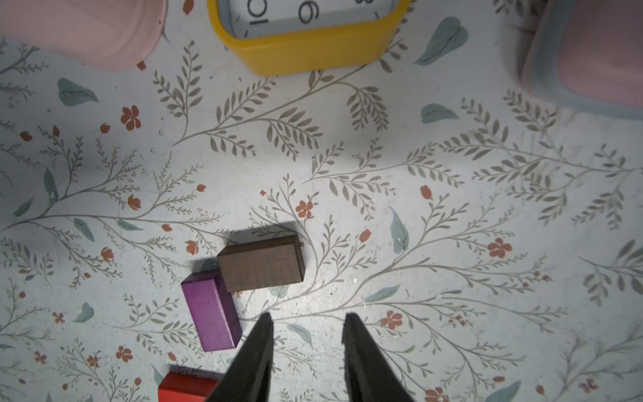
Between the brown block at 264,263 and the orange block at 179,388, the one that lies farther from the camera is the orange block.
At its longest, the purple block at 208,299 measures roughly 0.061 metres.
